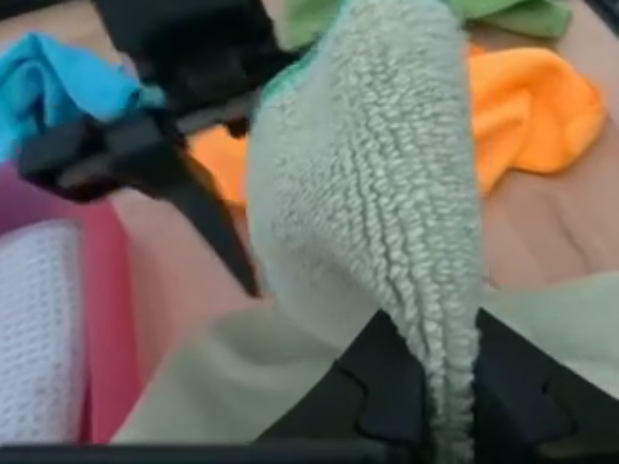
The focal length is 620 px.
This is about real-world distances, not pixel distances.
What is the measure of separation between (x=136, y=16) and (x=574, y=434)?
210 mm

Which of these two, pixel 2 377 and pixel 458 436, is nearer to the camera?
pixel 458 436

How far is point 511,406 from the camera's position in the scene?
65 mm

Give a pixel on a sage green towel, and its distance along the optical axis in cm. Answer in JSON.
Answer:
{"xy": [378, 168], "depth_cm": 9.5}

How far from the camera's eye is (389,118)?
96 millimetres

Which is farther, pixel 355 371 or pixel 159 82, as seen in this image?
pixel 159 82

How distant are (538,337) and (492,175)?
118 millimetres

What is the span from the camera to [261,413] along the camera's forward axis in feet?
0.934

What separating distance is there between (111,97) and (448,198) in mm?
398

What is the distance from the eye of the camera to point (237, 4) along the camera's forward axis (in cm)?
23.2

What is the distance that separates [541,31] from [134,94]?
0.298 metres

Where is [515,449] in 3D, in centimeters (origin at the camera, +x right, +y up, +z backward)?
(2.1, -2.3, -6.3)

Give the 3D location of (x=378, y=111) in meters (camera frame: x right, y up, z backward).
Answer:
(0.011, 0.019, -0.096)

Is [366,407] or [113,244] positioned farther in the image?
[113,244]

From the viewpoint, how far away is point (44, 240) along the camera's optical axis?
382mm

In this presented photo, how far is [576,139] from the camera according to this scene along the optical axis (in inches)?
14.31

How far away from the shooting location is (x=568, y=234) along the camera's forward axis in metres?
0.343

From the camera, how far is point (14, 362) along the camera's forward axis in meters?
0.342
